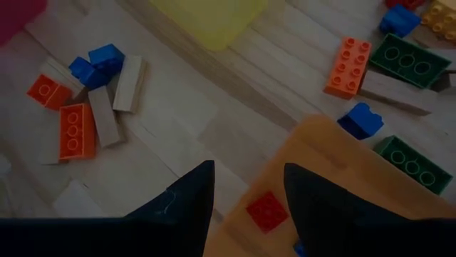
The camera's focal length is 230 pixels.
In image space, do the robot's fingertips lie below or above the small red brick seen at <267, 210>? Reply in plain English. The robot's fingertips appear above the small red brick seen at <267, 210> in the image.
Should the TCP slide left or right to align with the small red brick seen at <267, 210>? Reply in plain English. My answer: right.
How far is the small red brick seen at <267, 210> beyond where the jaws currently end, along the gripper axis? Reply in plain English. 0.100 m or so.
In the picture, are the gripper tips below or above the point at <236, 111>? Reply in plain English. In the picture, the gripper tips are below the point at <236, 111>.
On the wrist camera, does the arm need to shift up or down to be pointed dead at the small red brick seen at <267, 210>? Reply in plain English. Nudge it down.
